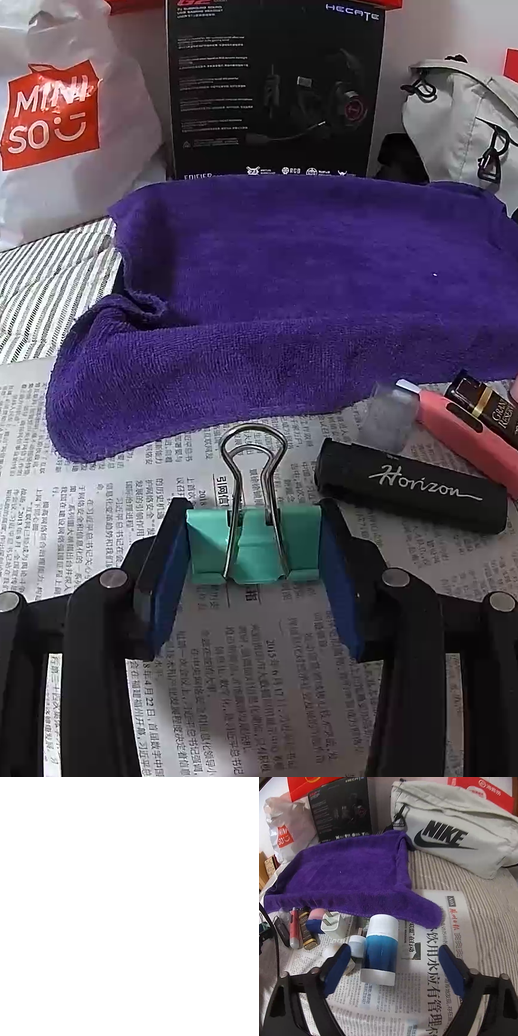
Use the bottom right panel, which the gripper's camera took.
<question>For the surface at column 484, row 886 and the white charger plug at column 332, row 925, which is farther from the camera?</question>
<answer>surface at column 484, row 886</answer>
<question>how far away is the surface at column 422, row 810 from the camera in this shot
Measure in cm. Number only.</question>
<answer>20.2</answer>
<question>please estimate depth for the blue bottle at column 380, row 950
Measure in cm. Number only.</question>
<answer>11.4</answer>
